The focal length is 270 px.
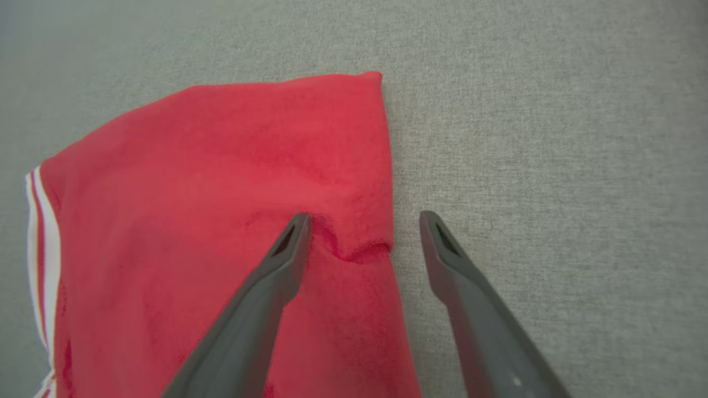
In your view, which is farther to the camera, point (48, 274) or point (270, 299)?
point (48, 274)

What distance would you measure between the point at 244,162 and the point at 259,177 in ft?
0.042

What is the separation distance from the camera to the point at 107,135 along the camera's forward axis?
0.155 m

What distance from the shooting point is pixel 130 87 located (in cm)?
22.6

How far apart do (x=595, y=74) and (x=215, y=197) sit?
20.2 centimetres

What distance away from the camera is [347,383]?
0.104 m

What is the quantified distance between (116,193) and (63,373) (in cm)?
10.4

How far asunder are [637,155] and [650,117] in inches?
0.89

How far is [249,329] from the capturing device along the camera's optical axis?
63mm

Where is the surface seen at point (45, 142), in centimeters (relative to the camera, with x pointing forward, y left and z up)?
(23.9, 28.4, 5.1)

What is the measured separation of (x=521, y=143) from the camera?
0.134 m

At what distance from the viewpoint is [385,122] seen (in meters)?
0.136

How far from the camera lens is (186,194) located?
134 mm

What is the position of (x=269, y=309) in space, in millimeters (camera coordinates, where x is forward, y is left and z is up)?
(69, 21, -28)

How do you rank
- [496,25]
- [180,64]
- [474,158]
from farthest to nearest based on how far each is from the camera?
[180,64] → [496,25] → [474,158]

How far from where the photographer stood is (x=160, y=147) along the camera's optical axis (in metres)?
0.146

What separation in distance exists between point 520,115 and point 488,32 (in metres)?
0.060

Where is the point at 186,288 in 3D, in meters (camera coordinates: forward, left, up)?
(0.122, 0.075, -0.041)

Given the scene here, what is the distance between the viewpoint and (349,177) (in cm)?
12.0

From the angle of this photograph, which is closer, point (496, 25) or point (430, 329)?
point (430, 329)

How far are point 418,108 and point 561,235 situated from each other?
9.3 centimetres

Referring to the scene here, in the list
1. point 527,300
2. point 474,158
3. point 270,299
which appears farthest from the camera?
point 474,158

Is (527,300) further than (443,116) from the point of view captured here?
No
